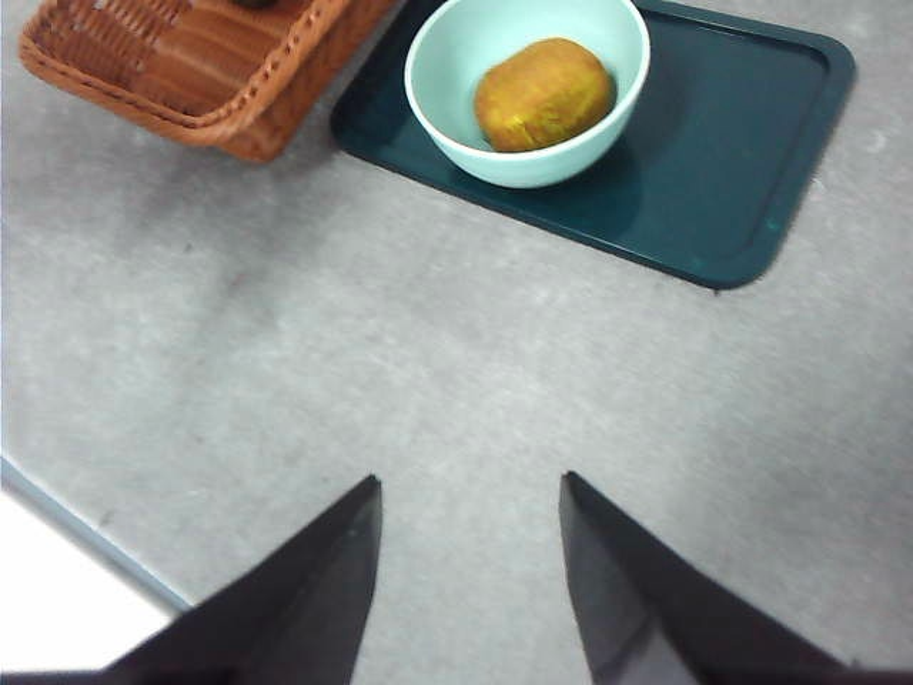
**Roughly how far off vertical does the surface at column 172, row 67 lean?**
Approx. 87°.

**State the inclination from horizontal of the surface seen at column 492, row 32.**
Approx. 61°.

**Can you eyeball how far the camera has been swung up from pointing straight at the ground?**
Approx. 25°.

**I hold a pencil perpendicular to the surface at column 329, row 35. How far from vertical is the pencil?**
Approx. 64°.

